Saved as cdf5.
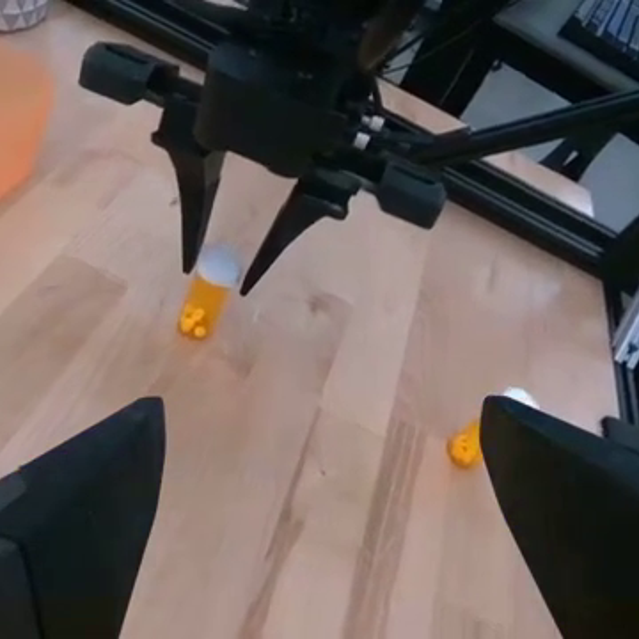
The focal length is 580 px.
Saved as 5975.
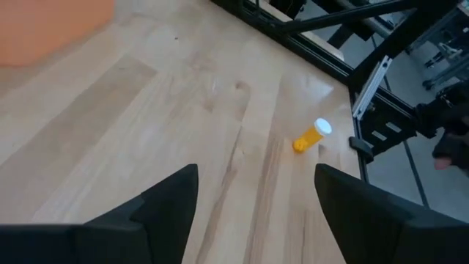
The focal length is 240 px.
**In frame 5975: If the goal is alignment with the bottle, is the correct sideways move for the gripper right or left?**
right

